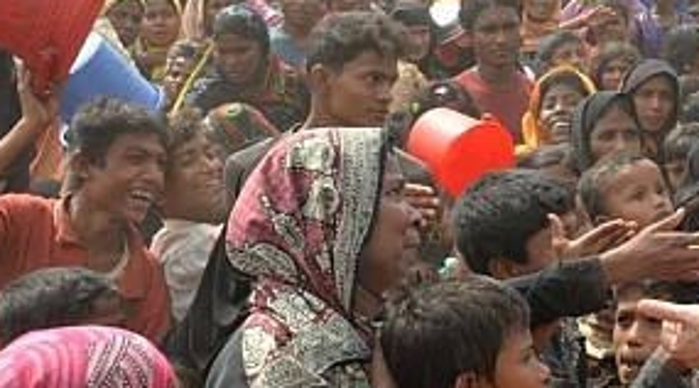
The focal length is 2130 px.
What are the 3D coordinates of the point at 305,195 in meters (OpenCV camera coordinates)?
(-0.07, 0.00, 3.33)

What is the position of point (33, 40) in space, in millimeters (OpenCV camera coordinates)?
(-699, -340, 4780)

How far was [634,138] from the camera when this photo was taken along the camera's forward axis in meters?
6.01

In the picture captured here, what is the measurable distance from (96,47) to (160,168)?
1216 mm

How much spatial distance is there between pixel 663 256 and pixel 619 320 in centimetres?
44

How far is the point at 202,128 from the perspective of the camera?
5316mm

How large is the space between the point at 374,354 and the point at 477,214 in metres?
0.78

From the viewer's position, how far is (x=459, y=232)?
4047mm

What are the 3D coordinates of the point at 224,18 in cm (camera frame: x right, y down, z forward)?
(-42, -59, 723)

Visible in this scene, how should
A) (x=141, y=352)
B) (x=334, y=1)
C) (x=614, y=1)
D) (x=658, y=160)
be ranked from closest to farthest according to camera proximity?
(x=141, y=352) < (x=658, y=160) < (x=334, y=1) < (x=614, y=1)

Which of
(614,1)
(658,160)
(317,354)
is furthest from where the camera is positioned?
(614,1)

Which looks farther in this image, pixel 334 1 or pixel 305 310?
pixel 334 1

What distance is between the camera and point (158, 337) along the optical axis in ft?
14.3

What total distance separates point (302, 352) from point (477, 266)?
905 millimetres

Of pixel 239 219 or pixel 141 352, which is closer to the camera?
pixel 141 352

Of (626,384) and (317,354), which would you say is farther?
(626,384)

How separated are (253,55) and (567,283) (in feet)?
12.2

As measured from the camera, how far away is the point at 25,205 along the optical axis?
14.5 feet

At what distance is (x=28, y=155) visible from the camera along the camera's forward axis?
4.93 metres

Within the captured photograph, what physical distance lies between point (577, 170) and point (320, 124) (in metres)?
0.99

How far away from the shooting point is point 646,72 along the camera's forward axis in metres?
6.87

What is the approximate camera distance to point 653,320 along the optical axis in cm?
379

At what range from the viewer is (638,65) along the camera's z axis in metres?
7.31
